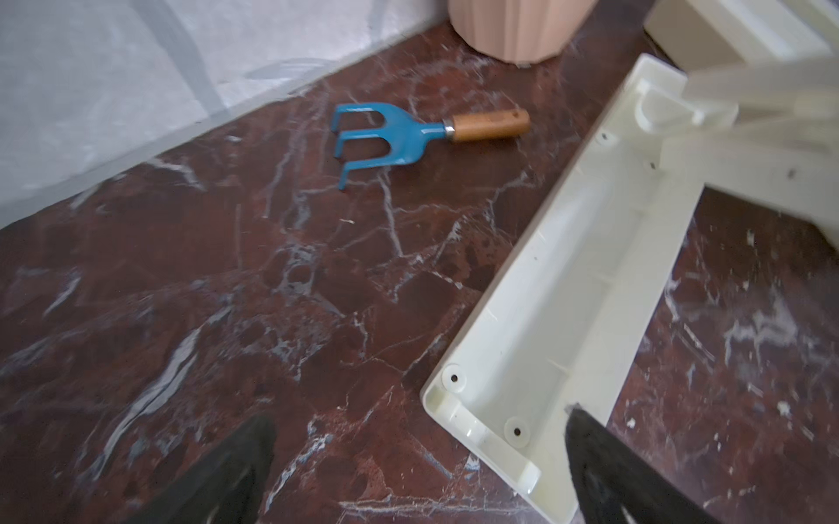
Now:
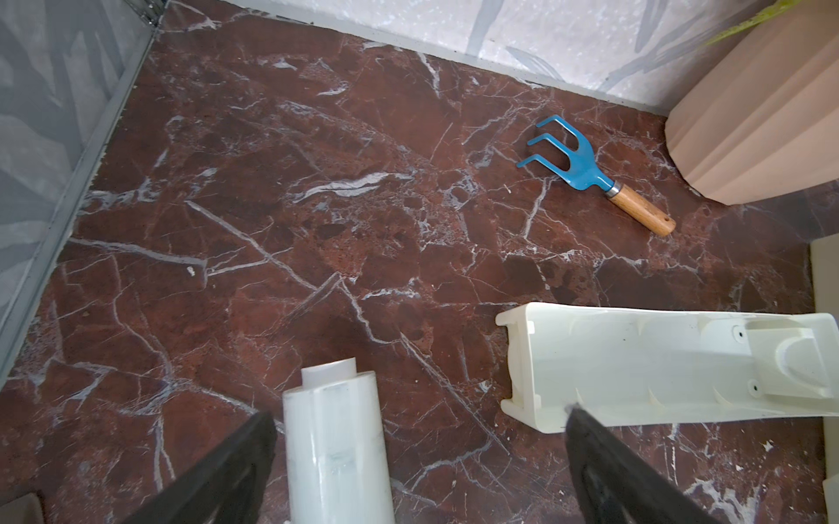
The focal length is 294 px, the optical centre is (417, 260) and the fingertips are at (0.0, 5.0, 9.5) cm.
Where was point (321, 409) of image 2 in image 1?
out of view
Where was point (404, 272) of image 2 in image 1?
[295, 425]
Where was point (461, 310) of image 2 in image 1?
[389, 402]
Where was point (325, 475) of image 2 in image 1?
out of view
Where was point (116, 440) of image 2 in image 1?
out of view
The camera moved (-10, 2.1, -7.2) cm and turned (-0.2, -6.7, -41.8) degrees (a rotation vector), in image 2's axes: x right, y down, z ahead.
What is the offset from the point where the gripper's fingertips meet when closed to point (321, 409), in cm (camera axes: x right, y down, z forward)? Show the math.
Same point in image 1: out of view, so can't triangulate
Estimated depth ≈ 19.4 cm
Right of the camera ≈ -6.3 cm
Down from the camera ≈ 9.2 cm
Offset = (right, down, depth) − fingertips = (-6.3, 9.2, 19.4) − (0.0, 5.0, 9.5) = (-6.3, 4.2, 9.9) cm
Would closing now pinch that exact spot? no
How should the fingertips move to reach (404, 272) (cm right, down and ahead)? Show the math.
Same point in image 1: (295, 425)
Lens distortion: small
Corrected for the turn = (295, 425) rotated by (0.2, 6.7, 41.8) degrees = (259, 310)
Disparity in x = 259 − 404 = -145 px
Pixels from centre = 259 − 417 = -158 px
Depth = (focal length × move right − pixels from centre × move ahead) / disparity = (294 × (-10) − (-158) × (-7.2)) / (-145) = (-2940 − 1137.6) / (-145) = -4077.6 / (-145) = 28.1 cm
Right of the camera = (x − centre x) × depth / focal length = (404 − 417) × 28.1 / 294 = -1.2 cm
Down from the camera = (y − centre y) × depth / focal length = (272 − 260) × 28.1 / 294 = 1.1 cm
Offset = (right, down, depth) − fingertips = (-1.2, 1.1, 28.1) − (0.0, 5.0, 9.5) = (-1.2, -3.9, 18.6) cm
Would closing now pinch that exact spot? no
